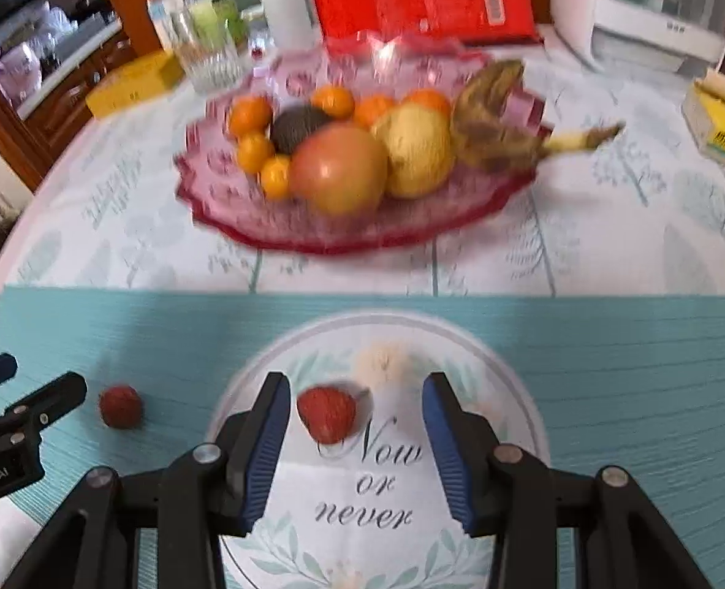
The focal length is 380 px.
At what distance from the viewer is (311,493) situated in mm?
189

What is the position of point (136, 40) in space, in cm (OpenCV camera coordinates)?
(-46.9, -52.6, 53.9)

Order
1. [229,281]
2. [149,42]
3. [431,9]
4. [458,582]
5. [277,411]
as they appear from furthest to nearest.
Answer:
[149,42]
[431,9]
[229,281]
[458,582]
[277,411]

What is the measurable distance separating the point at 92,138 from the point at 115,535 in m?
0.644

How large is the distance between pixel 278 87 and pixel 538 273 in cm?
28.3

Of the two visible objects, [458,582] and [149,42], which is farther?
[149,42]

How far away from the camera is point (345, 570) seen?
16.4cm

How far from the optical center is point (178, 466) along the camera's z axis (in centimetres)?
7.1

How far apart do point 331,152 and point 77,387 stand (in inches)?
7.68

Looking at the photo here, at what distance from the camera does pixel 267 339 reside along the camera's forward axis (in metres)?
0.240

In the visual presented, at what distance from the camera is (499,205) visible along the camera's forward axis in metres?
0.182

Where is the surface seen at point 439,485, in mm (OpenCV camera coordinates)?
(42, 104, 182)

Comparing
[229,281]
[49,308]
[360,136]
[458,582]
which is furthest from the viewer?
[49,308]

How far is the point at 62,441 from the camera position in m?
0.216

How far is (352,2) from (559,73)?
10.46 inches

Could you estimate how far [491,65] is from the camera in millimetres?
228

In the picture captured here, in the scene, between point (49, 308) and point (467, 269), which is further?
point (49, 308)

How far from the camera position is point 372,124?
28.2 cm

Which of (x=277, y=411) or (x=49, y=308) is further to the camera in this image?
(x=49, y=308)

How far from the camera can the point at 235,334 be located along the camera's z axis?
0.245 m

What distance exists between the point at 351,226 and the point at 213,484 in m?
0.182

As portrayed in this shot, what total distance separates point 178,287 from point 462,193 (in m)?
0.224

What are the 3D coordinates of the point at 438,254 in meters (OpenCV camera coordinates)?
(0.052, -0.028, 0.254)
